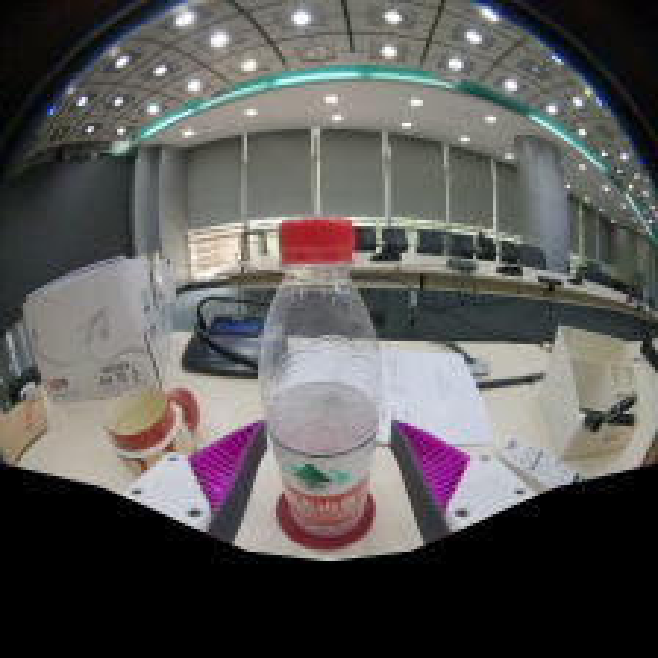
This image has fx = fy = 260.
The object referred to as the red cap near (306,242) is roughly 2.9 centimeters long.
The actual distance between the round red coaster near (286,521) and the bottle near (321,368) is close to 17.3 centimeters.
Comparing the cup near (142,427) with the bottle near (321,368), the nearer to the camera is the bottle.
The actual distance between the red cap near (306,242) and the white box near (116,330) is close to 37.6 centimeters.
